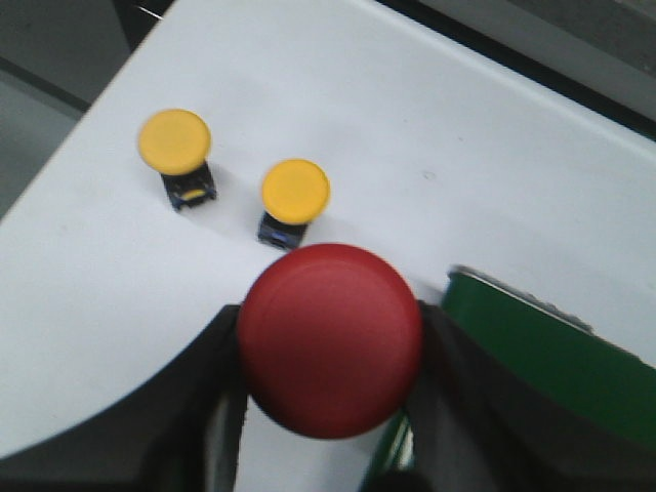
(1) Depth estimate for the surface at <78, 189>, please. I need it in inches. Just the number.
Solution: 12.9
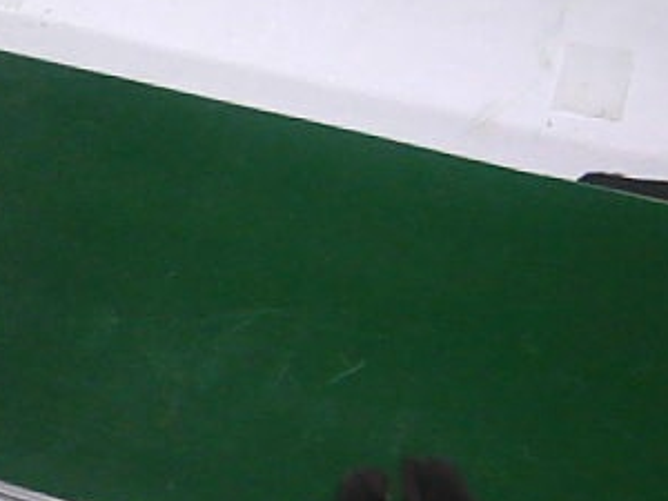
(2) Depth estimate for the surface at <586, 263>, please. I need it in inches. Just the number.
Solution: 13.2
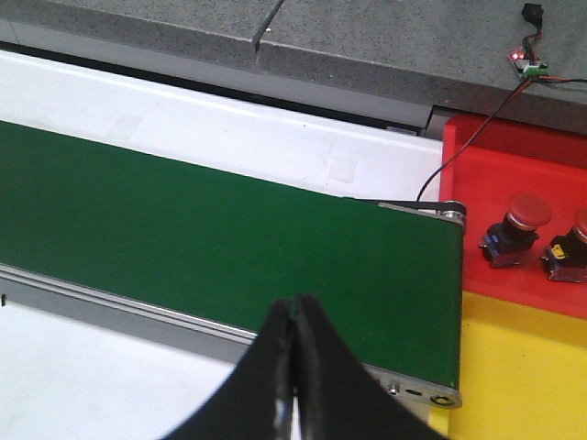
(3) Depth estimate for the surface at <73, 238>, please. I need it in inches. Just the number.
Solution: 14.8
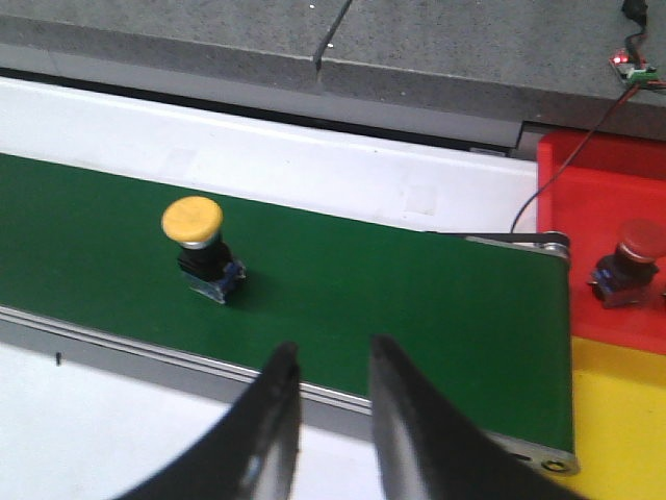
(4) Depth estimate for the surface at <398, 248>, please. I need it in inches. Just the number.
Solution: 16.0
